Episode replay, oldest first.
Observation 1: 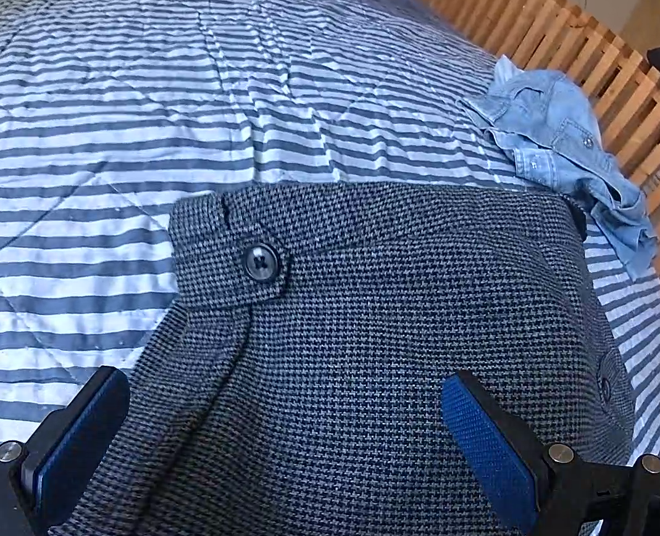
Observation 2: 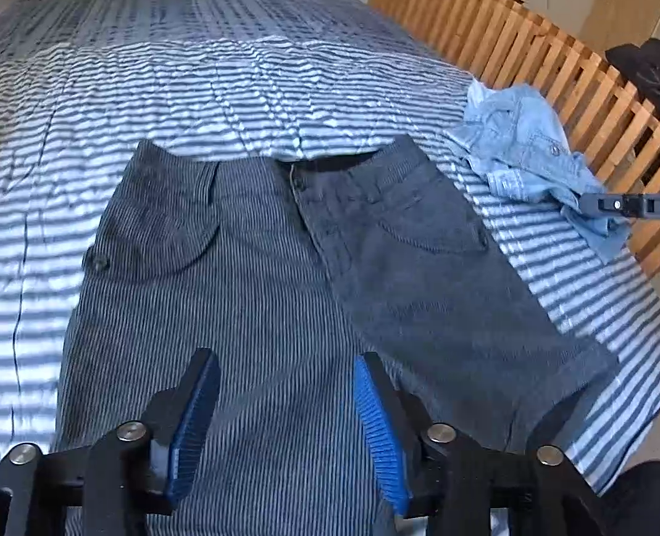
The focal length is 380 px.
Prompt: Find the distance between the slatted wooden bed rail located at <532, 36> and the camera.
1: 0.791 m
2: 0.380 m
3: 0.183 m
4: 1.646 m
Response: 1

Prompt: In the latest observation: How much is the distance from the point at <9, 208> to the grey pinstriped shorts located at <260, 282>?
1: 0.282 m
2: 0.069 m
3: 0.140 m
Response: 1

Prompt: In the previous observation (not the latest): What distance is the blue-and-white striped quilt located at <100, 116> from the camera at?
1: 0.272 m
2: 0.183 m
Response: 1

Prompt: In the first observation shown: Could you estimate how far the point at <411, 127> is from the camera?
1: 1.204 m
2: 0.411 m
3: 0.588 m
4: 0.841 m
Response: 2

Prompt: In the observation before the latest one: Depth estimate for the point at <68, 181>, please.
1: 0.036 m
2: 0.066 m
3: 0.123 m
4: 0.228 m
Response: 4

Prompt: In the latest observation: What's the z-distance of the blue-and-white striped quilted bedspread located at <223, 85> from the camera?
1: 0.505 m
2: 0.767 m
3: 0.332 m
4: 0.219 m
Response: 1

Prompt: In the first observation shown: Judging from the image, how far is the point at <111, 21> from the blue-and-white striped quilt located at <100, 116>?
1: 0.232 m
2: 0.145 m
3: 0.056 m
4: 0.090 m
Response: 1

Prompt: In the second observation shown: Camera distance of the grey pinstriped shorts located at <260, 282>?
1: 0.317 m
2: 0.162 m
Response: 1

